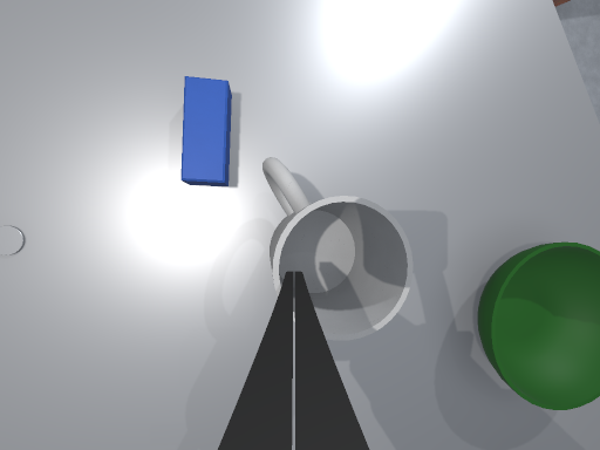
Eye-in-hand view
Measured from the camera, the block located at (206, 131) is 7.1 inches away.
The distance from the point at (54, 237) to the point at (122, 61) is 5.4 inches.
The range from the camera to the coin located at (11, 240) is 7.2 inches.
From the viewpoint of this photo, the mug located at (340, 257) is 8.3 inches away.
The photo places the point at (89, 397) at a depth of 7.5 inches.
From the viewpoint of this photo, the bowl located at (545, 324) is 9.3 inches away.
Relative to the camera, the point at (122, 61) sits at a depth of 7.6 inches.
